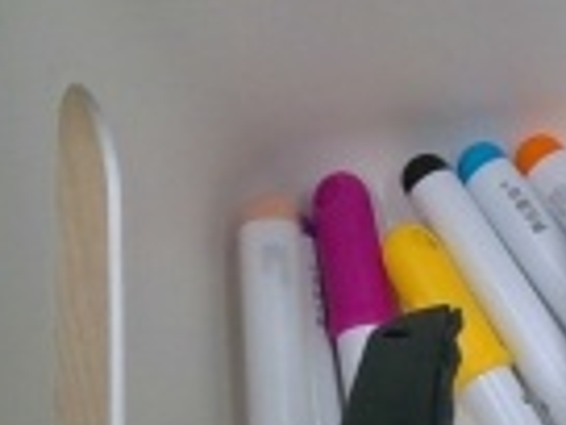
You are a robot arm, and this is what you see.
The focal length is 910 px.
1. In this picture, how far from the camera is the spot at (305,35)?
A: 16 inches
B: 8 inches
B: 8 inches
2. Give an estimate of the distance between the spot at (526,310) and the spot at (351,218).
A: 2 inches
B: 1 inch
A: 2 inches
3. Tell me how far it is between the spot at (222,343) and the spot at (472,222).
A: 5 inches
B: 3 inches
B: 3 inches
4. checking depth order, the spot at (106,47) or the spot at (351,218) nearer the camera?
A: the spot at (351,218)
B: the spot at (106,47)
B: the spot at (106,47)
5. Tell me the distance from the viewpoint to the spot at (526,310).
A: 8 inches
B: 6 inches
A: 8 inches
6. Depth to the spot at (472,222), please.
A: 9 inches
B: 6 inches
A: 9 inches
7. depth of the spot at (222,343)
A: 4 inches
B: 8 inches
B: 8 inches
